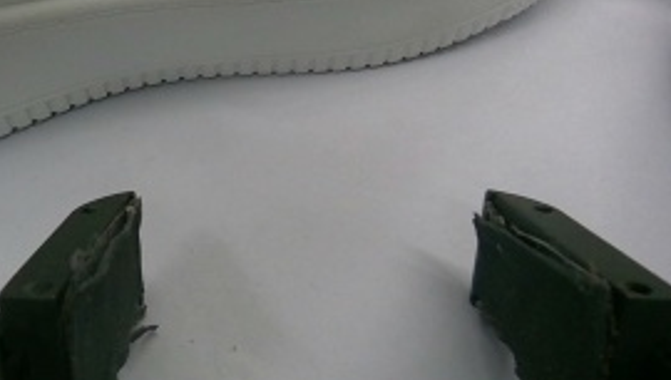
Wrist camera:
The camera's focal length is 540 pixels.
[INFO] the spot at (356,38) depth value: 0.14 m
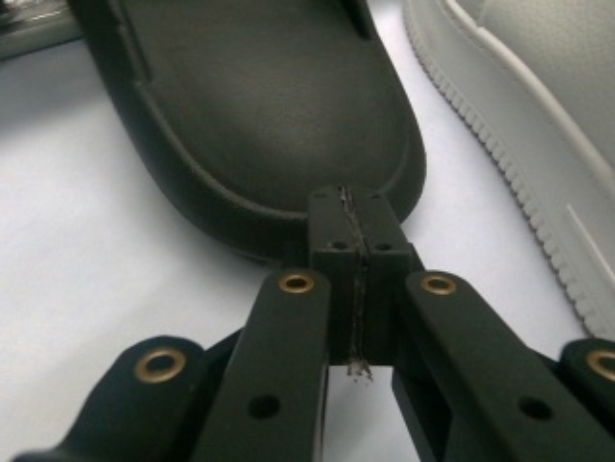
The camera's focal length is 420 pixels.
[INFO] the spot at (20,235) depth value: 0.12 m
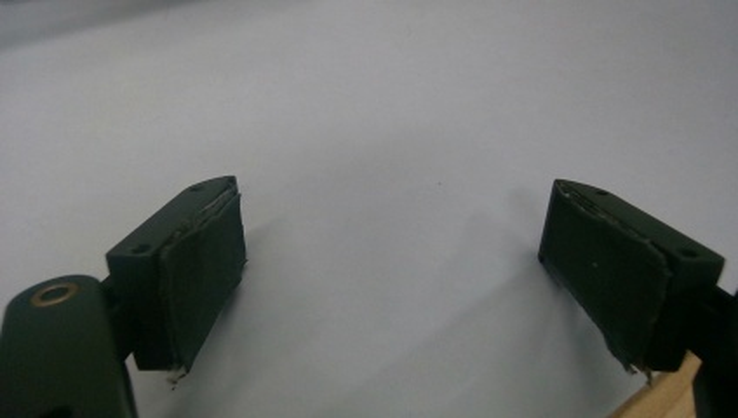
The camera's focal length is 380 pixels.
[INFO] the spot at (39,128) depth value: 0.13 m
